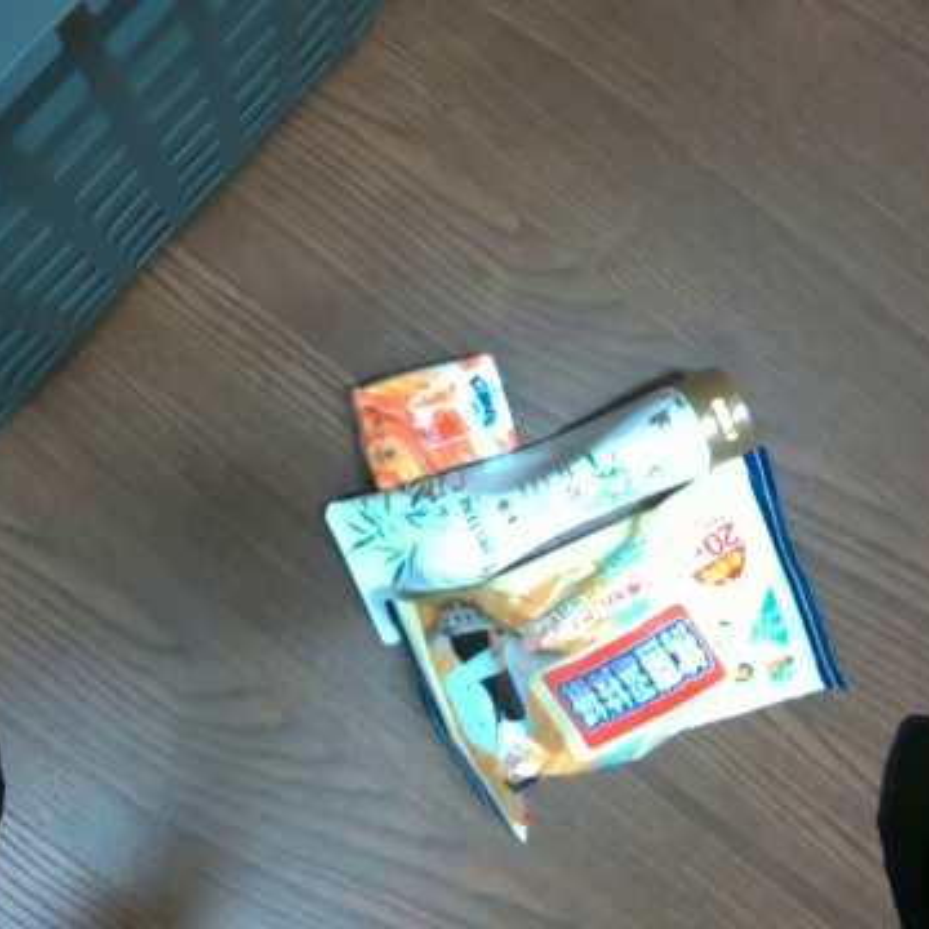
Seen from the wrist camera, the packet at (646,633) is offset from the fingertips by 10.8 cm to the right.
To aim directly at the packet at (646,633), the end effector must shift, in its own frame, down.
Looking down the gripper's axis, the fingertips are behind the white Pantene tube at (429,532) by 28.5 cm.
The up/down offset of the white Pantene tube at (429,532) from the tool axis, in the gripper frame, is 13.8 cm down.
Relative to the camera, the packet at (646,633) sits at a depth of 41.7 cm.
